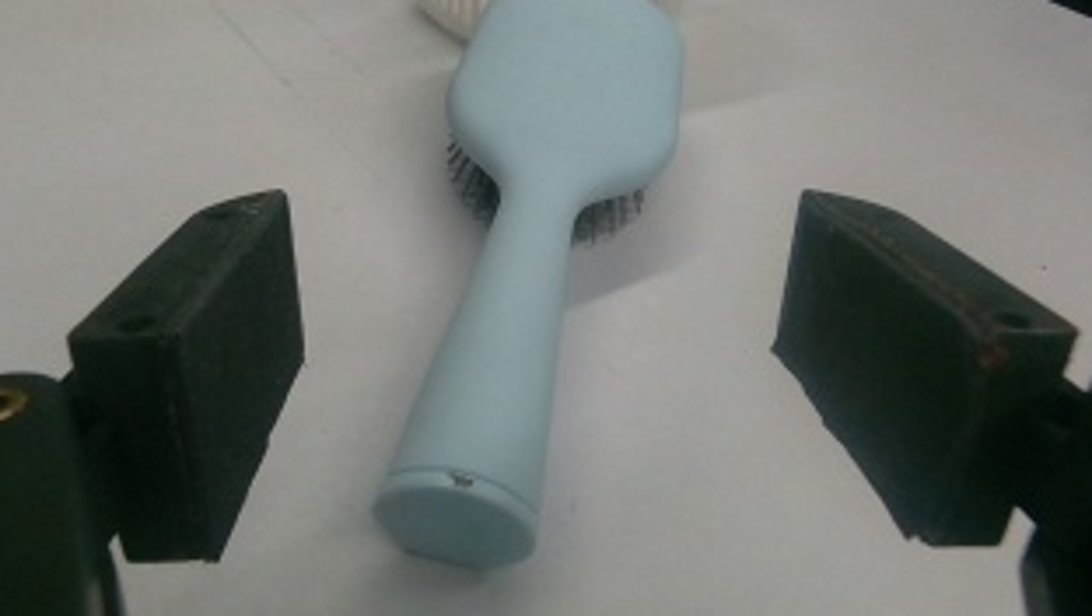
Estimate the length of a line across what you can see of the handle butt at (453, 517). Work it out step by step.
True size ~ 2.8 cm
Opposite edges: (380, 499), (533, 538)
Size in pixels = sqrt((533 - 380)**2 + (538 - 499)**2) = 158 px
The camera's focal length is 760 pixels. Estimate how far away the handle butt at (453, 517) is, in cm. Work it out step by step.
Depth = focal length * true size / size in pixels = 760 * 2.8 / 158 = 13.5 cm
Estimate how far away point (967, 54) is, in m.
0.425
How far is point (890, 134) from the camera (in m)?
0.331
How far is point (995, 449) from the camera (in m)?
0.076
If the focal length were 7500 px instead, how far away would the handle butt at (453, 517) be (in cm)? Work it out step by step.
Depth = focal length * true size / size in pixels = 7500 * 2.8 / 158 = 132.9 cm
